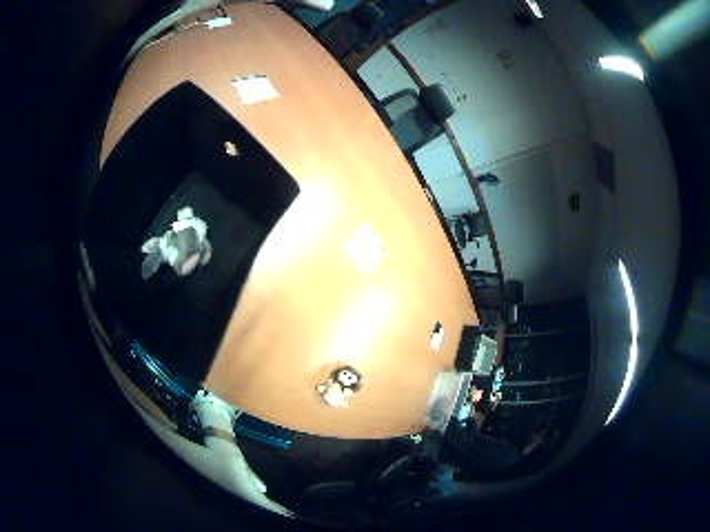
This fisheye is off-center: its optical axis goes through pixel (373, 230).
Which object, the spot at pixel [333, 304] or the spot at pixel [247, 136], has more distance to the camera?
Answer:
spot at pixel [333, 304]
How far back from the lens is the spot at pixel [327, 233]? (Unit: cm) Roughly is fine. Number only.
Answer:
55
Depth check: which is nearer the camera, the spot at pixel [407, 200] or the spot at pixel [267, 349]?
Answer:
spot at pixel [267, 349]
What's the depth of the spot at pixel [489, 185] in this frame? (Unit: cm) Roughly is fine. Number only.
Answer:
229
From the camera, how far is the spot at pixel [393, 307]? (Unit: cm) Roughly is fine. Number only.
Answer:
70
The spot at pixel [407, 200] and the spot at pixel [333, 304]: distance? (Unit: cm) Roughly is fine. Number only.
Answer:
71
